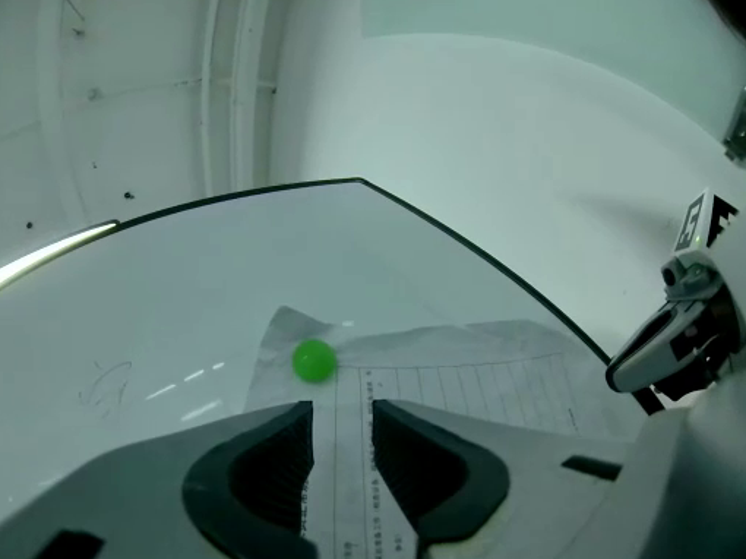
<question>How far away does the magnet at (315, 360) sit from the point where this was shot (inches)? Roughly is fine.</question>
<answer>Around 6 inches.</answer>
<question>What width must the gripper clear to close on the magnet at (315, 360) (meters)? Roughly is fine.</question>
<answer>Around 0.03 meters.</answer>
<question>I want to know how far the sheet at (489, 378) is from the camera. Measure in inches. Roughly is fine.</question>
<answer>Around 6 inches.</answer>
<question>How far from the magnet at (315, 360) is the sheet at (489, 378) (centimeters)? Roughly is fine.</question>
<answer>Around 14 centimeters.</answer>
